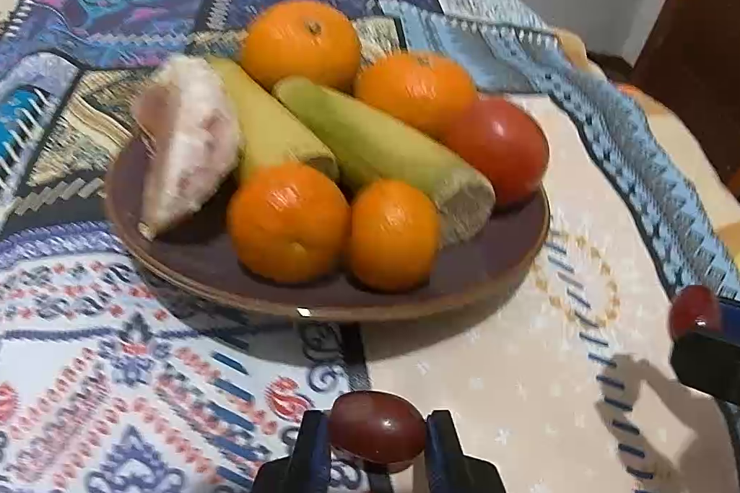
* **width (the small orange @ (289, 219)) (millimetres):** 37
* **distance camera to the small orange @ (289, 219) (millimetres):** 123
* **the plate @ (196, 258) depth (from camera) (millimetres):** 139
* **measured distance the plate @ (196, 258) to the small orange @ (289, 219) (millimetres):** 40
